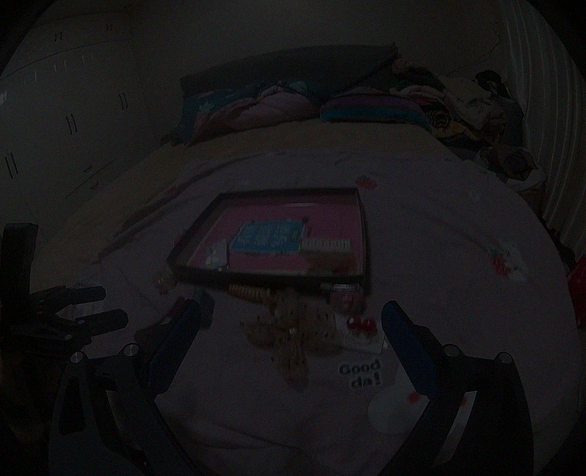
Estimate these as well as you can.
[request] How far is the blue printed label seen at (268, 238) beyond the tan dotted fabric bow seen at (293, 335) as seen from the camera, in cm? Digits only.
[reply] 16
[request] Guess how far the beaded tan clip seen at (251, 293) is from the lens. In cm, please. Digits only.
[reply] 29
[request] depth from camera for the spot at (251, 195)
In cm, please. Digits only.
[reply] 48
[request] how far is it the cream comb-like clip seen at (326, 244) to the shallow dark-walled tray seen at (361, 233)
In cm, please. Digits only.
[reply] 7
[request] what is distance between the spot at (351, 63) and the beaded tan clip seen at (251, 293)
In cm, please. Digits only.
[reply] 210
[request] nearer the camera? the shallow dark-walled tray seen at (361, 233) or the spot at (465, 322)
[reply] spot at (465, 322)
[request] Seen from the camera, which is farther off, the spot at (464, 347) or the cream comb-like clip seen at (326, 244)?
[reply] cream comb-like clip seen at (326, 244)
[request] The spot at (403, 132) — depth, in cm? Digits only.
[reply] 85
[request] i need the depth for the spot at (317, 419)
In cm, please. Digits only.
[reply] 17
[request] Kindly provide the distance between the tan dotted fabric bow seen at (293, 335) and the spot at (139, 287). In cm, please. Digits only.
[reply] 29
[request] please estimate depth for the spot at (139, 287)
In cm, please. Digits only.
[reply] 33
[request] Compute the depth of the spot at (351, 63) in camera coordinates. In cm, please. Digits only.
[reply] 147
